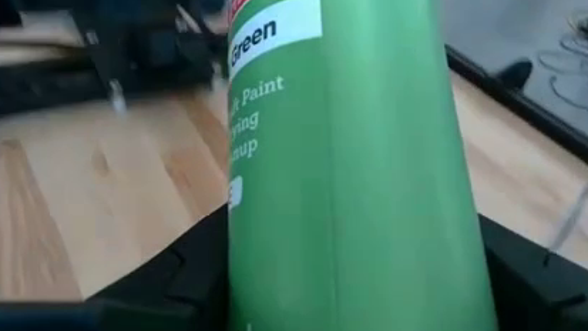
Of point (449, 14) and point (406, 203), the more distant from the viewpoint is point (449, 14).
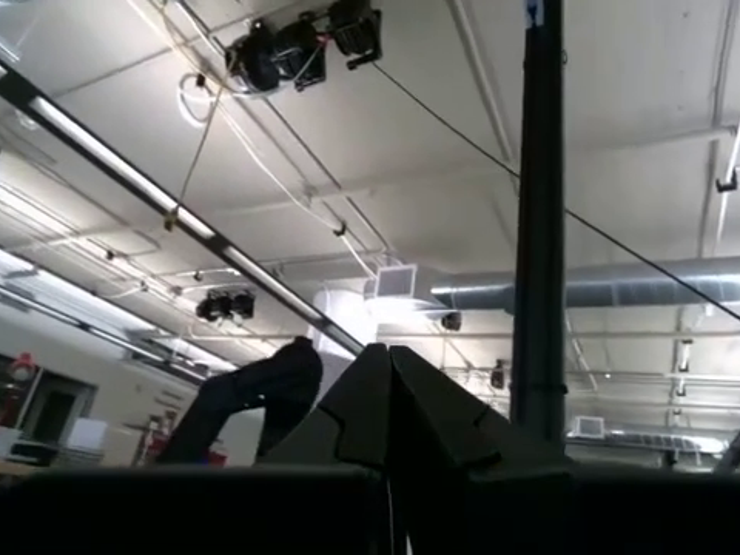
Of point (269, 148) and point (649, 108), the more distant from the viewpoint is point (269, 148).
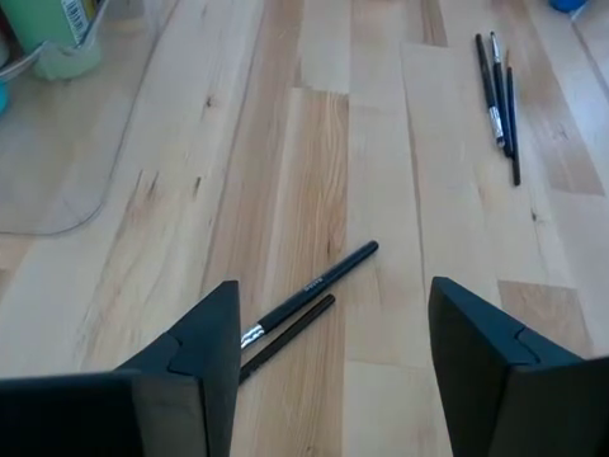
Of point (155, 277) and point (464, 179), the more distant from the viewpoint is point (464, 179).
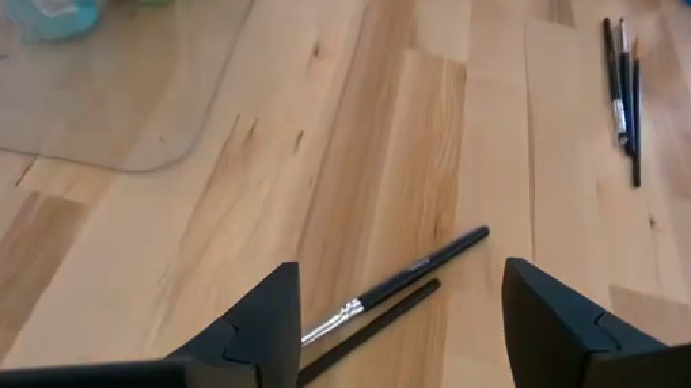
Of point (284, 196) and point (405, 83), the more distant from the viewpoint is point (405, 83).
